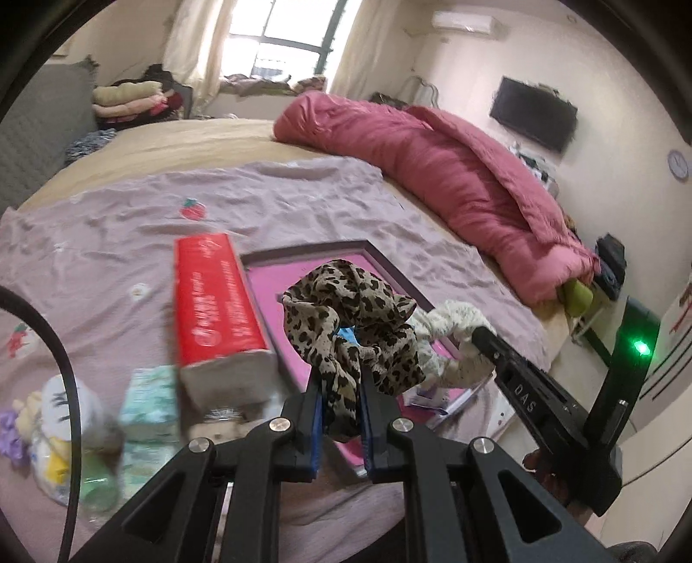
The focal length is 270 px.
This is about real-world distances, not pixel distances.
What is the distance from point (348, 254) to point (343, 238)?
0.160 ft

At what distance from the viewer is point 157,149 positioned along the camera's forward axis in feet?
2.289

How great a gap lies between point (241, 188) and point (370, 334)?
56.6 centimetres

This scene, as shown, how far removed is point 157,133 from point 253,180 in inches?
36.39

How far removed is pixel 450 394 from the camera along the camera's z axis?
0.295 metres

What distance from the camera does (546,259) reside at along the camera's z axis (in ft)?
1.547

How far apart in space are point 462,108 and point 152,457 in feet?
10.553

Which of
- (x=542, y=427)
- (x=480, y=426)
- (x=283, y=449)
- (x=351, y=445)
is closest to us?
(x=283, y=449)

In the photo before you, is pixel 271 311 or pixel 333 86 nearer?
pixel 271 311

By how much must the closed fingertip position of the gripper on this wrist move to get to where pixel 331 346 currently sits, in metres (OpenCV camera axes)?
(-0.004, -0.016, -0.020)

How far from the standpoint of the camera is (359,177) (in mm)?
733

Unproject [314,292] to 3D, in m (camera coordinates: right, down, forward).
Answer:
(-0.014, -0.005, 0.134)

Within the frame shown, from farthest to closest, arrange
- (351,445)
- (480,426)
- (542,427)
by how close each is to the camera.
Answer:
(480,426) → (351,445) → (542,427)

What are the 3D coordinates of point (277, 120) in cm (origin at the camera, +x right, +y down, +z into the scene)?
(-29.5, -82.8, 97.4)

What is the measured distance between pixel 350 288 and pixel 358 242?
338 mm

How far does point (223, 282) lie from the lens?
229 mm

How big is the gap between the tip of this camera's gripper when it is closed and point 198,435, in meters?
0.144

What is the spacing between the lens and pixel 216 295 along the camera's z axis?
0.706 ft

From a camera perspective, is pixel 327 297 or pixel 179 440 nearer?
pixel 327 297

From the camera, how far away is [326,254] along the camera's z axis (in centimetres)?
42.9

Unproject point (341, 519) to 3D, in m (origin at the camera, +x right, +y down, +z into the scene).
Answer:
(-0.001, 0.198, 0.183)

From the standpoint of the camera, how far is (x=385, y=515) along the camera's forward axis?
19.4 centimetres

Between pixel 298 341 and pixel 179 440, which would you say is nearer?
pixel 298 341

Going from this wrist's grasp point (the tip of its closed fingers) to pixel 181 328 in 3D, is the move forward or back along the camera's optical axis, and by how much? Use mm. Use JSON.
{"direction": "forward", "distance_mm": 51}

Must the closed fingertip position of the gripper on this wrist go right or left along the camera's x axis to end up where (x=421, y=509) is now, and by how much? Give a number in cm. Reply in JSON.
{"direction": "right", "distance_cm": 1.7}

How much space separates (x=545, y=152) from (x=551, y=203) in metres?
1.859

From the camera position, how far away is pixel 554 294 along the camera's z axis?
0.595 meters
